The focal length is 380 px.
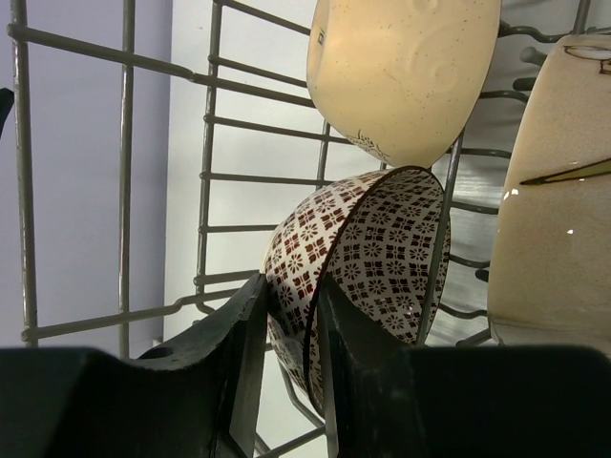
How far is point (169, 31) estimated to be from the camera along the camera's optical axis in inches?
28.00

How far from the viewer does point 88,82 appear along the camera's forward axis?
2.108ft

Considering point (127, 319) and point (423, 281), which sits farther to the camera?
point (423, 281)

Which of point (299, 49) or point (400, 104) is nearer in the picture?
point (400, 104)

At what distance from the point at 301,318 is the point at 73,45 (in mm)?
134

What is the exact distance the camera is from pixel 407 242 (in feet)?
0.66

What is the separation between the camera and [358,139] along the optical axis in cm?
19.9

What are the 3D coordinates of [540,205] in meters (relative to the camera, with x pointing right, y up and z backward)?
(0.063, 0.007, -0.100)

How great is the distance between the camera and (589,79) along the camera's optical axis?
10.0cm

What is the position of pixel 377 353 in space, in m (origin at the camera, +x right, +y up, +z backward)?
(0.013, -0.023, -0.072)

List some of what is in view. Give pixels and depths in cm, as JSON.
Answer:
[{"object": "dish rack", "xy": [126, 142], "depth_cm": 16.5}, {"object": "speckled cream bowl", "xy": [401, 67], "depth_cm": 16.0}]

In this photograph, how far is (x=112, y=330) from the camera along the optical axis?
2.367 ft

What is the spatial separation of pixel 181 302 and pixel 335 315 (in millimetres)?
129

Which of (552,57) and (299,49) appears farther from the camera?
(299,49)

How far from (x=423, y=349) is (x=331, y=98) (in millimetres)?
168

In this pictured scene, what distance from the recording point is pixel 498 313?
0.12m

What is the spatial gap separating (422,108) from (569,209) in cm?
8.7

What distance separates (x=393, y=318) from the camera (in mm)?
199
